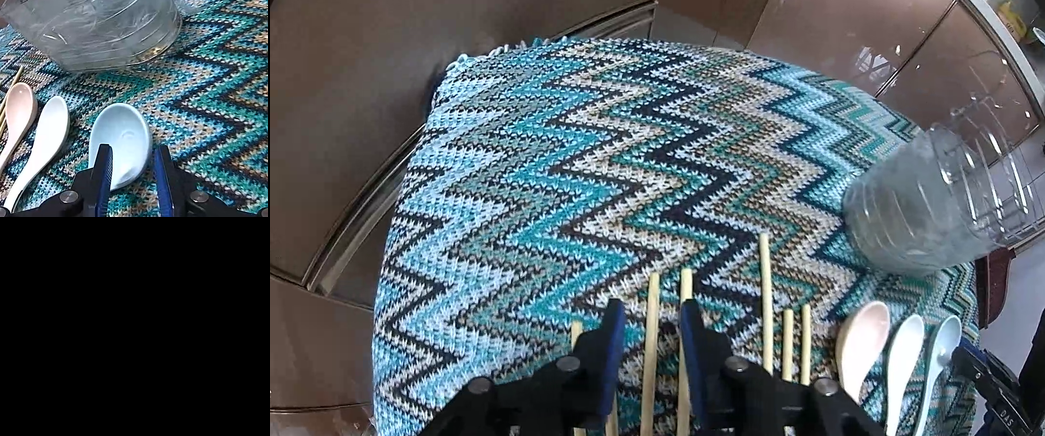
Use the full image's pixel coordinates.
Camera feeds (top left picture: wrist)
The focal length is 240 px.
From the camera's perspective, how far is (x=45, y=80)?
250 mm

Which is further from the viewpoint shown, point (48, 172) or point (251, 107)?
point (48, 172)

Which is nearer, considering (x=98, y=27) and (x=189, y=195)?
(x=189, y=195)

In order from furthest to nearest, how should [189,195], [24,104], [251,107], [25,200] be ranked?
[24,104] → [25,200] → [251,107] → [189,195]

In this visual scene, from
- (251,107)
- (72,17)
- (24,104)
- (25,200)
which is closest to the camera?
(251,107)

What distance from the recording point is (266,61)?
133 millimetres

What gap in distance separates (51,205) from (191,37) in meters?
0.155

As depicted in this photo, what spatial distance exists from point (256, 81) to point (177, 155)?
2.60 inches

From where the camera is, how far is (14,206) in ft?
0.544

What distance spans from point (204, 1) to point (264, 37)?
7.3 cm

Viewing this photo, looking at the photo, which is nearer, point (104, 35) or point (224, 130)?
point (224, 130)

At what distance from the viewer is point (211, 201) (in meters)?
0.077

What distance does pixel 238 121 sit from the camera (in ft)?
0.415

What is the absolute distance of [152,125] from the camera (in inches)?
6.06

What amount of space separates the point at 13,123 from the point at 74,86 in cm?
7.7

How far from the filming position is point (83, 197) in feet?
0.269

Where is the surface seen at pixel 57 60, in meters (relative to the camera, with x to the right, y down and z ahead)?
(-0.073, -0.045, 0.213)

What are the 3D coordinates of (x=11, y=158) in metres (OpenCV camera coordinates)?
(-0.122, 0.052, 0.210)

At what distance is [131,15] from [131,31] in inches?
0.47

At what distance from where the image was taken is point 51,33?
0.169 metres

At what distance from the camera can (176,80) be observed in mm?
162

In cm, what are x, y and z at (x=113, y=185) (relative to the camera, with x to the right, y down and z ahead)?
(-1.2, 4.6, 13.4)
